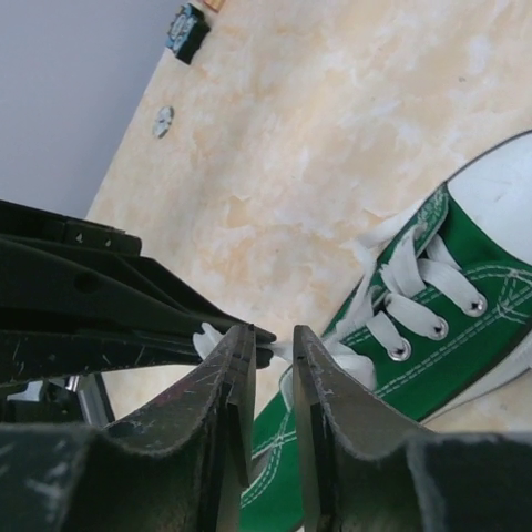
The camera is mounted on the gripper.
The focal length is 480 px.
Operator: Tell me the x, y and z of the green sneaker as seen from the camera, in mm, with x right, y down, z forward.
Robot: (79, 4, 184)
